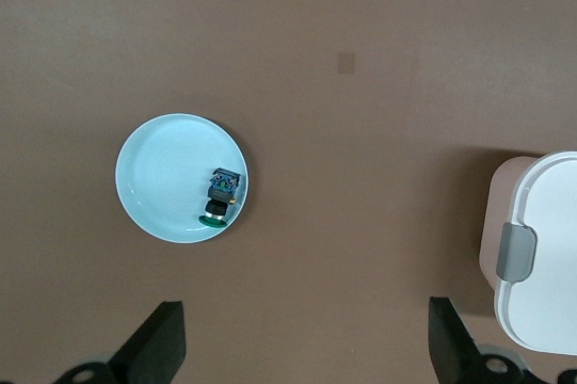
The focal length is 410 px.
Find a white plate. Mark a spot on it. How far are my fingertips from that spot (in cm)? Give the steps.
Where the fingertips would meet: pixel (309, 306), depth ≈ 16.4 cm
White plate: pixel (169, 158), depth ≈ 58.3 cm
Ahead = object depth − fingertip depth = 58.3 − 16.4 = 41.9 cm
Right of the fingertips ≈ -22.5 cm
Down from the fingertips ≈ -5.0 cm
Straight-line distance = √(ahead² + right² + down²) = √(41.9² + (-22.5)² + (-5.0)²) = 47.8 cm
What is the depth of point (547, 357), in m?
0.64
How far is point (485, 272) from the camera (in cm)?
56.5
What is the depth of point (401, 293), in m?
0.62
